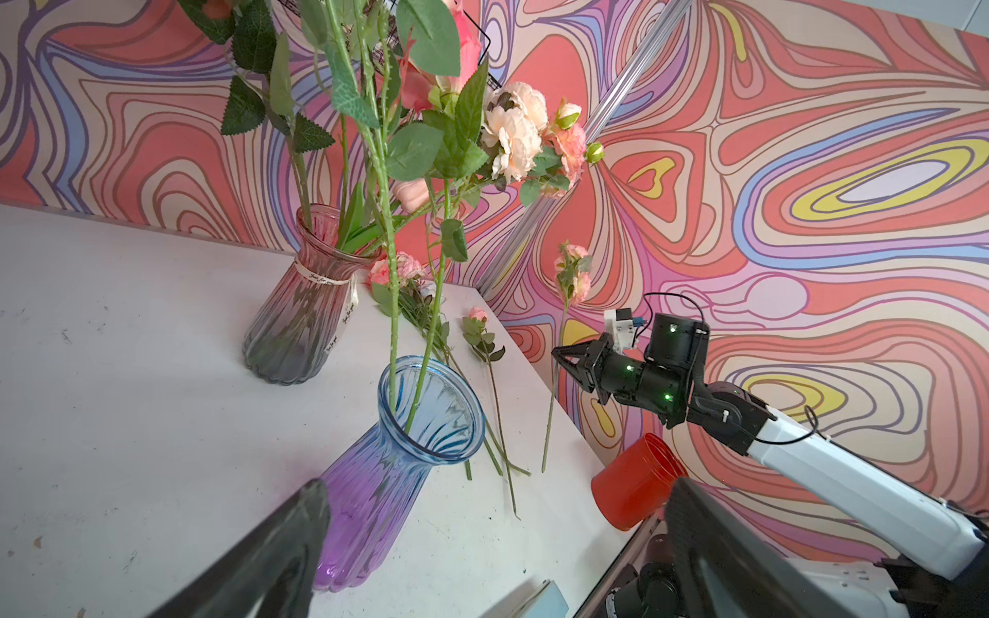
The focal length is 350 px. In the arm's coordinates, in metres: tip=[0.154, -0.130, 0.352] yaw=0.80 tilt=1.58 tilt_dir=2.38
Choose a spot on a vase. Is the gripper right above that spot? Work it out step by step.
Vase: pixel (376, 477)
Going straight down, the gripper lands: below the image
Offset right in the image ~ 0.014 m
Offset up in the image ~ 0.143 m
Image right, in the arm's axes = (cos(yaw), sin(yaw)) = (cos(0.80), sin(0.80)) = (0.697, 0.717)
Image up, in the arm's axes = (-sin(yaw), cos(yaw)) = (-0.717, 0.697)
Move = offset right * image right + offset up * image up = 0.014 * (0.697, 0.717) + 0.143 * (-0.717, 0.697) = (-0.093, 0.110) m
Target = tip + move = (0.154, -0.130) + (-0.093, 0.110) = (0.061, -0.020) m
Distance to move = sqrt((-0.093)**2 + 0.110**2) = 0.144 m
Lined up (within 0.02 m)? 0.144 >= 0.02, so no
